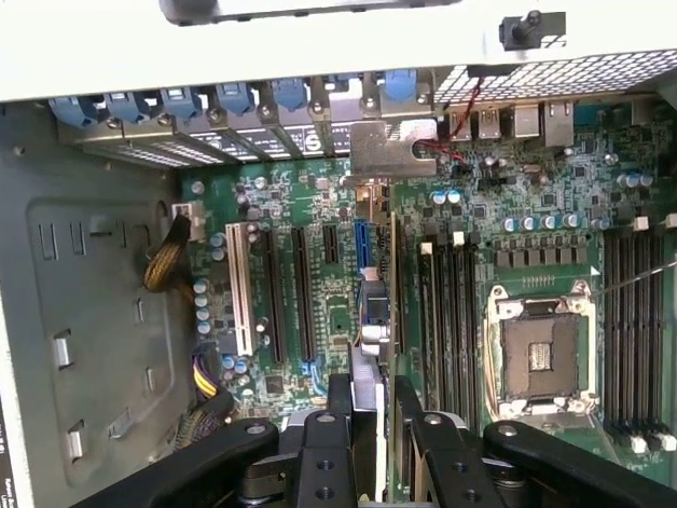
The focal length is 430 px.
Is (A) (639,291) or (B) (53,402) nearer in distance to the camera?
(B) (53,402)

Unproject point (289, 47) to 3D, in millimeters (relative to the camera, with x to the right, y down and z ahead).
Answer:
(-14, -60, 123)

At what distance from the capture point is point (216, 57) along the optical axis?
123mm

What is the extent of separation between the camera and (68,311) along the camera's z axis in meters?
0.17

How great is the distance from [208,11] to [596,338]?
0.34 meters

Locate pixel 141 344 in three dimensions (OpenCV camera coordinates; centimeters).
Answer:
(-10.6, 4.9, 22.8)

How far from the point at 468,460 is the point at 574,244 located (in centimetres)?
23.8

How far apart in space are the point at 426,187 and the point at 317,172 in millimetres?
71

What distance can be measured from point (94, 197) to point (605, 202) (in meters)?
0.30

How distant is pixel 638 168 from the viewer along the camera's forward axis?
274mm

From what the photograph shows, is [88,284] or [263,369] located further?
[263,369]

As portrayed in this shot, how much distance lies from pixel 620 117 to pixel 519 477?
26.0cm

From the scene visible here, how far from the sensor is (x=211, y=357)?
272mm

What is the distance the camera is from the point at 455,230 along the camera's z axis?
276 mm

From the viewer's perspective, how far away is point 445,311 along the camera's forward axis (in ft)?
0.93

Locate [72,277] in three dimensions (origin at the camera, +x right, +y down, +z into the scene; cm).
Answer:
(-11.0, 1.0, 17.4)

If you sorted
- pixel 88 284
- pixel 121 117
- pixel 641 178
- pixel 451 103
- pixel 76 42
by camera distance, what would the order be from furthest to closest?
pixel 641 178
pixel 451 103
pixel 88 284
pixel 121 117
pixel 76 42

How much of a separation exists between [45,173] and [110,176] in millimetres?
46

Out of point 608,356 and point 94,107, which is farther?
point 608,356

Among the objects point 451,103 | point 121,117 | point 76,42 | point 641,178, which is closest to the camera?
point 76,42

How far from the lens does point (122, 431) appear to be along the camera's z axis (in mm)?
201

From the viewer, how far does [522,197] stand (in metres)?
0.28

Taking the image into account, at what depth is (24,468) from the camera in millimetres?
143
